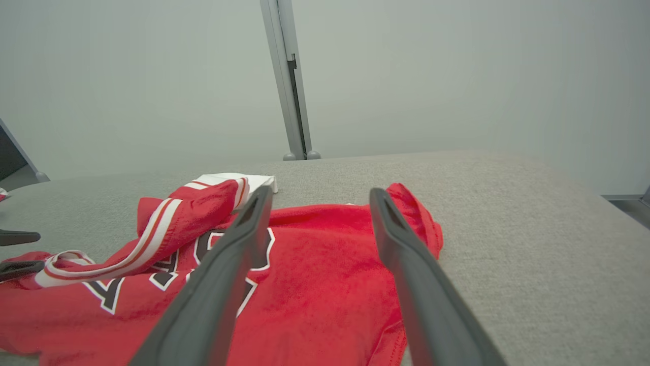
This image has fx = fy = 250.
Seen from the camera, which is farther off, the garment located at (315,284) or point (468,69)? point (468,69)
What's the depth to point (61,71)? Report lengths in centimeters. 65.4
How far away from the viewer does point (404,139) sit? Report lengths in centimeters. 66.9
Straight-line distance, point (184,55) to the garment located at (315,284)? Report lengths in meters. 0.664
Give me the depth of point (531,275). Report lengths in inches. 7.5
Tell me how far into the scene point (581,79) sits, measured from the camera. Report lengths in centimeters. 54.0
